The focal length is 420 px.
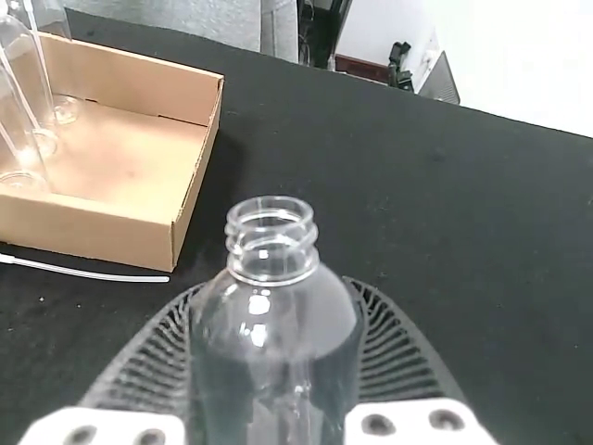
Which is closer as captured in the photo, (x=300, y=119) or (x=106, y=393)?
(x=106, y=393)

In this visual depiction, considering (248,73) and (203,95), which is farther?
(248,73)

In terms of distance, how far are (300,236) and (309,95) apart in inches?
11.76

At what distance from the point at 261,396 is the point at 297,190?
0.22m

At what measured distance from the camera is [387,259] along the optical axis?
0.978 feet

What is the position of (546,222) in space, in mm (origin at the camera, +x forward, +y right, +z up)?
(346, 209, -4)

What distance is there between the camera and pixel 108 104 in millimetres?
347

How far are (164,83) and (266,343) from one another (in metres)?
0.27

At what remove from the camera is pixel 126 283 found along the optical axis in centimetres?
25.7

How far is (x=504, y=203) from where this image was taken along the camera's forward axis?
0.35 metres

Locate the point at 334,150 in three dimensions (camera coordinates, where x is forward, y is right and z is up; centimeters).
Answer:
(35.7, 3.6, 5.8)

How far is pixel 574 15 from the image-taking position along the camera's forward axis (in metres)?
0.76

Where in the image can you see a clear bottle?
(271, 243)

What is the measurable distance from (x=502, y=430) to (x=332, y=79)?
1.066 ft

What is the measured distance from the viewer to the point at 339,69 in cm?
148.0

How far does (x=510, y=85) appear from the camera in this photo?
33.26 inches

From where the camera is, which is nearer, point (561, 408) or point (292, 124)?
point (561, 408)

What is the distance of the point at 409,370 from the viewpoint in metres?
0.11
